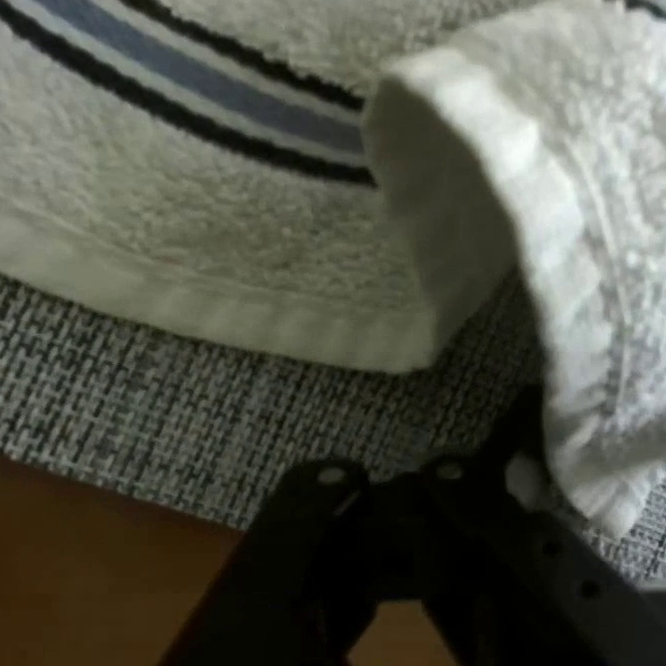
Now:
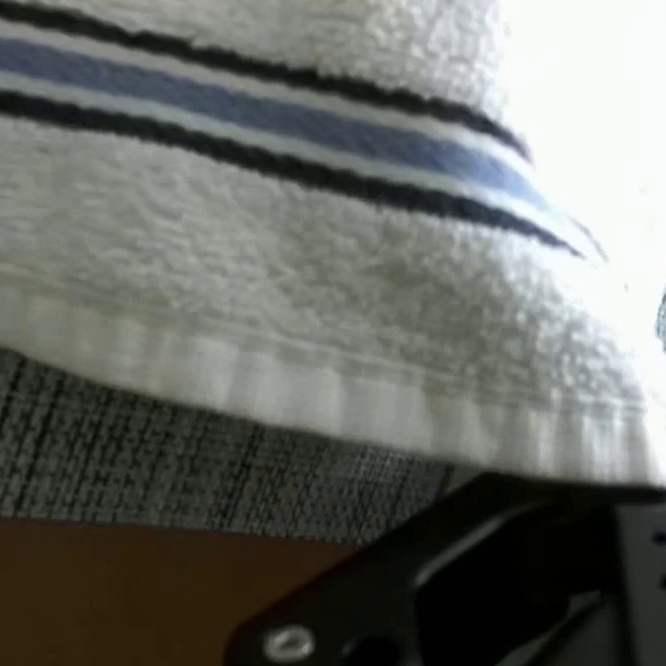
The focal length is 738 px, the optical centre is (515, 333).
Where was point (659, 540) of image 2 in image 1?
on the gripper
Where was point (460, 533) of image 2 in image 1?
on the gripper
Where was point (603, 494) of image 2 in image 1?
on the gripper
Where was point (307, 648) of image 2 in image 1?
on the gripper
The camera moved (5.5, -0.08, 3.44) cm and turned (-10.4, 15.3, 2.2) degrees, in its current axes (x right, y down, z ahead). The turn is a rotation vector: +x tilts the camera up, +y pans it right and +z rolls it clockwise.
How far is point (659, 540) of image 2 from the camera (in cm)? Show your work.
In image 1: it moves with the camera, so can't triangulate
Depth by eye ≈ 9.7 cm
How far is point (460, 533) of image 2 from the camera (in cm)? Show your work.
In image 1: it moves with the camera, so can't triangulate
Depth by eye ≈ 10.6 cm
